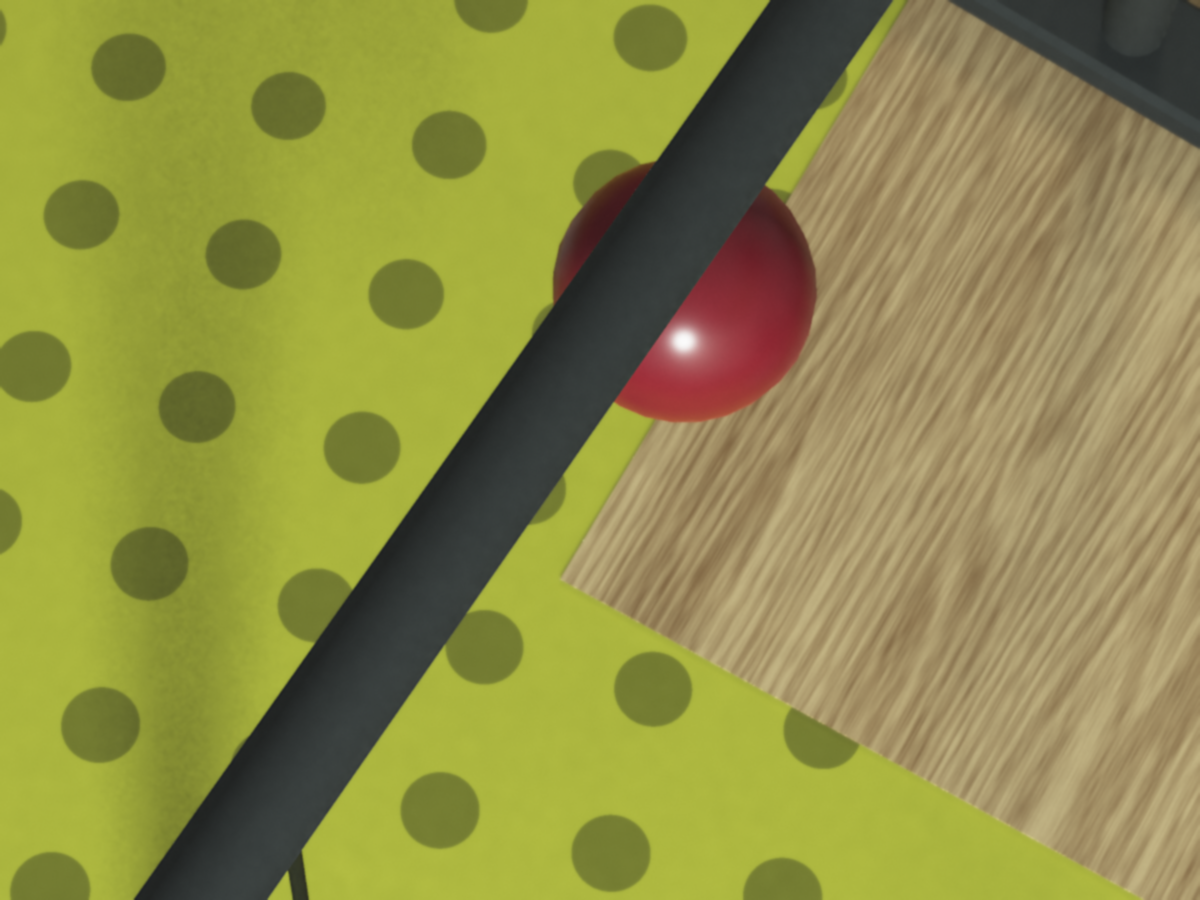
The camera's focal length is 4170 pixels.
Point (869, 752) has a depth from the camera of 99 centimeters.
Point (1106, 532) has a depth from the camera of 101 centimeters.
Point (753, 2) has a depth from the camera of 106 centimeters.
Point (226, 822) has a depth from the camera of 60 centimeters.
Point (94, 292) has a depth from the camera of 103 centimeters.
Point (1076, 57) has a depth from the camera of 105 centimeters.
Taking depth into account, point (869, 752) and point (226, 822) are 42 centimeters apart.
